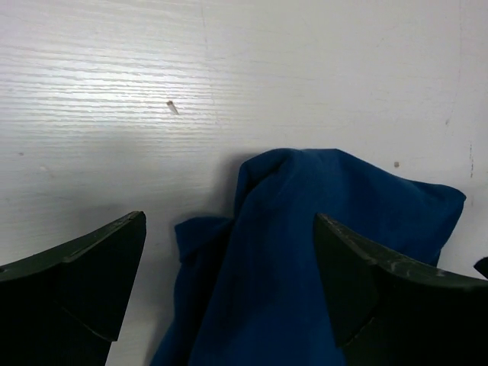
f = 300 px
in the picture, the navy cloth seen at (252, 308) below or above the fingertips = below
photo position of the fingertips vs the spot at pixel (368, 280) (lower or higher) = higher
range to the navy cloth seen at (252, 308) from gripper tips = 0.091 m
